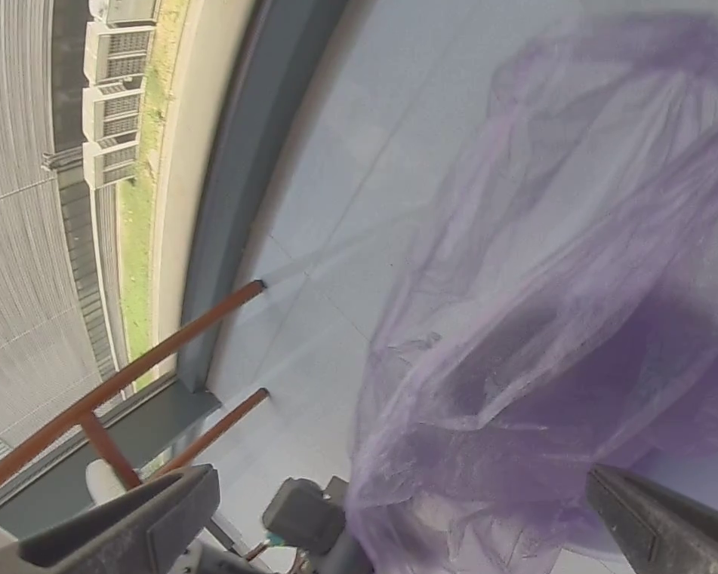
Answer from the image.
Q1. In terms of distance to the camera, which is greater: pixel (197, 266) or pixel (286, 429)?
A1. pixel (286, 429)

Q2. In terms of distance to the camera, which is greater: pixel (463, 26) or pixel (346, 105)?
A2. pixel (346, 105)

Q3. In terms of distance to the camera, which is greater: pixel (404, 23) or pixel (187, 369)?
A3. pixel (187, 369)

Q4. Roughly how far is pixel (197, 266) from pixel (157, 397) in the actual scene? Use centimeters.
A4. 59.4

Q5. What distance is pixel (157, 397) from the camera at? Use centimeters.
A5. 110.0

